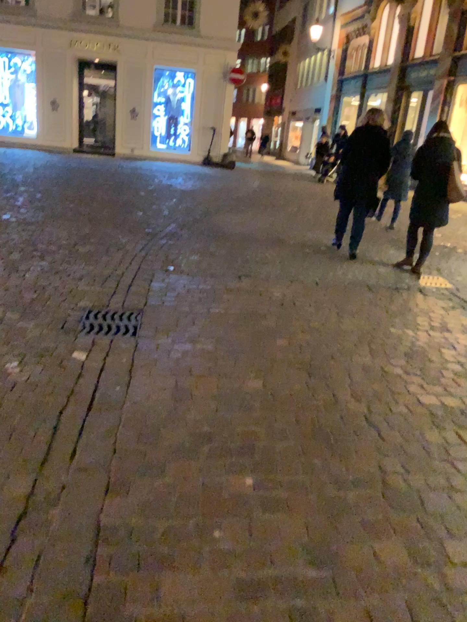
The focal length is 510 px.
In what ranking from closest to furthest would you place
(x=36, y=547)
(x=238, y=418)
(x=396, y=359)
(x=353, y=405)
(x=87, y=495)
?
1. (x=36, y=547)
2. (x=87, y=495)
3. (x=238, y=418)
4. (x=353, y=405)
5. (x=396, y=359)

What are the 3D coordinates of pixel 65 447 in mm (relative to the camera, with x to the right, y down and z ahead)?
(-689, 590, 2117)

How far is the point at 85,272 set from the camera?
177 inches

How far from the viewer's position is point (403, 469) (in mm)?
2131

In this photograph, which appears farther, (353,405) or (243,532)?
(353,405)

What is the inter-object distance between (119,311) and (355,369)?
1712 millimetres

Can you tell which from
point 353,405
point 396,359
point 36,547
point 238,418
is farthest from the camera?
point 396,359

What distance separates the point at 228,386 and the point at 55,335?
47.0 inches

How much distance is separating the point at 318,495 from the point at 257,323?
71.3 inches

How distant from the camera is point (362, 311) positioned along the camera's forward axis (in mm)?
4102

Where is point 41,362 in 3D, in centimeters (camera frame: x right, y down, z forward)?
(-105, 32, 281)

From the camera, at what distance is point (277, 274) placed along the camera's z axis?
4.87 metres

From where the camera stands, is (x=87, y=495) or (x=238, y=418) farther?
(x=238, y=418)

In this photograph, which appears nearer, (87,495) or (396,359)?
(87,495)

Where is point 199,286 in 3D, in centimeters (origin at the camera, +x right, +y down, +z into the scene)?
(-28, -15, 435)

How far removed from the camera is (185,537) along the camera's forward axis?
169 cm

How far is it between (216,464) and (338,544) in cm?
58

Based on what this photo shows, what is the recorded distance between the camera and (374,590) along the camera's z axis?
1540 mm

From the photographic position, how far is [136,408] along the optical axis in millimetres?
2453

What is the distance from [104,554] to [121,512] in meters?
0.19

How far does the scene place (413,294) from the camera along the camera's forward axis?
4.73m

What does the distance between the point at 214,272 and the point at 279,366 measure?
1.98 m

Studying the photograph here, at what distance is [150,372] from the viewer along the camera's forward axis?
2834 millimetres
